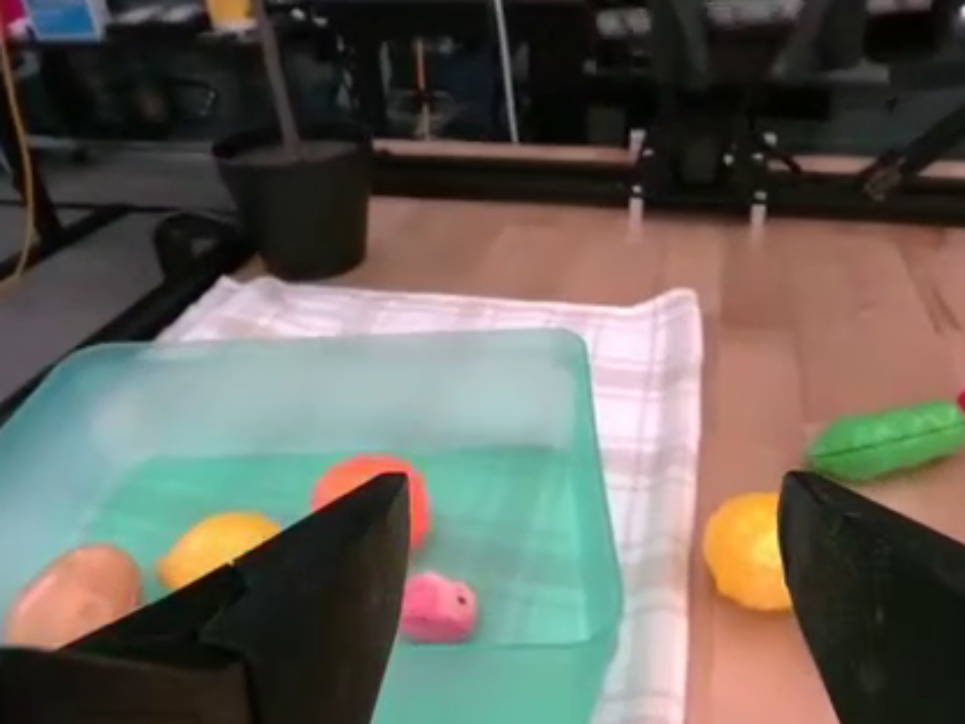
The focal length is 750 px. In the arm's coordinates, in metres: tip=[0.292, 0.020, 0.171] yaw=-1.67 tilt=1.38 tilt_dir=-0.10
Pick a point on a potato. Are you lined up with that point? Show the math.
Potato: pixel (73, 595)
Going straight down, the gripper lands: below the picture
Gap right in the picture ~ -0.177 m
Gap up in the picture ~ 0.108 m
Picture right, in the arm's axes = (cos(yaw), sin(yaw)) = (cos(-1.67), sin(-1.67)) = (-0.099, -0.995)
Picture up, in the arm's axes = (-sin(yaw), cos(yaw)) = (0.995, -0.099)
Move = gap right * picture right + gap up * picture up = -0.177 * (-0.099, -0.995) + 0.108 * (0.995, -0.099) = (0.125, 0.165) m
Target = tip + move = (0.292, 0.020) + (0.125, 0.165) = (0.417, 0.185) m
Distance to move = sqrt(0.125**2 + 0.165**2) = 0.207 m
Lined up (within 0.02 m)? 0.207 >= 0.02, so no
